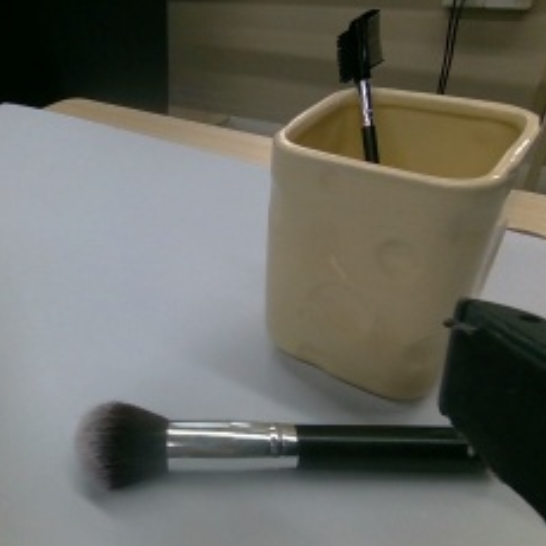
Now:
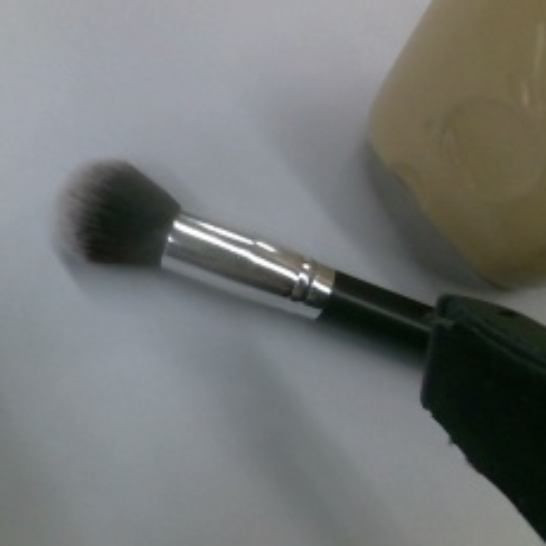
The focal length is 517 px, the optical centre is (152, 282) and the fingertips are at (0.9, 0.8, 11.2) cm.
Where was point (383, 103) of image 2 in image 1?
[270, 316]
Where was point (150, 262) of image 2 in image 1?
[160, 470]
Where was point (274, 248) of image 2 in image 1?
[245, 423]
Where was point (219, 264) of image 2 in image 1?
[211, 448]
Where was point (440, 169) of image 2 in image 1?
[321, 335]
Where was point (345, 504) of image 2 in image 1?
out of view
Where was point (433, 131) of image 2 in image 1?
[306, 314]
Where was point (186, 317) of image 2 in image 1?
[202, 506]
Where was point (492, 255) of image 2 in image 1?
[385, 379]
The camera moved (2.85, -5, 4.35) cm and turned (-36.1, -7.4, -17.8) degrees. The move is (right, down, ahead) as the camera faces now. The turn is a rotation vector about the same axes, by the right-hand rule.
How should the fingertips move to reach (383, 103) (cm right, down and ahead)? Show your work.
Match in image 1: (270, 316)
Lens distortion: small
Corrected for the turn = (270, 316) rotated by (36.1, 7.4, 17.8) degrees = (407, 13)
Shift in y = 13 - 103 = -90 px
Pixels from centre = 13 - 282 = -269 px
Depth = (focal length * move down - pixels from centre * move ahead) / shift = (517 * (-5) - (-269) * 4.35) / (-90) = (-2585 - (-1170.15)) / (-90) = -1414.85 / (-90) = 15.7 cm
Right of the camera = (x - centre x) * depth / focal length = (383 - 152) * 15.7 / 517 = 7.0 cm
Down from the camera = (y - centre y) * depth / focal length = (103 - 282) * 15.7 / 517 = -5.4 cm
Offset = (right, down, depth) - fingertips = (7.0, -5.4, 15.7) - (0.9, 0.8, 11.2) = (6.1, -6.2, 4.5) cm
Between the fingers? no
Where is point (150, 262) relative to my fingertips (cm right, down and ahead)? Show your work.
Match in image 1: (160, 470)
Lens distortion: small
Corrected for the turn = (160, 470) rotated by (36.1, 7.4, 17.8) degrees = (222, 142)
Shift in y = 142 - 262 = -120 px
Pixels from centre = 142 - 282 = -140 px
Depth = (focal length * move down - pixels from centre * move ahead) / shift = (517 * (-5) - (-140) * 4.35) / (-120) = (-2585 - (-609)) / (-120) = -1976 / (-120) = 16.5 cm
Right of the camera = (x - centre x) * depth / focal length = (150 - 152) * 16.5 / 517 = -0.1 cm
Down from the camera = (y - centre y) * depth / focal length = (262 - 282) * 16.5 / 517 = -0.6 cm
Offset = (right, down, depth) - fingertips = (-0.1, -0.6, 16.5) - (0.9, 0.8, 11.2) = (-1.0, -1.4, 5.3) cm
Between the fingers? no
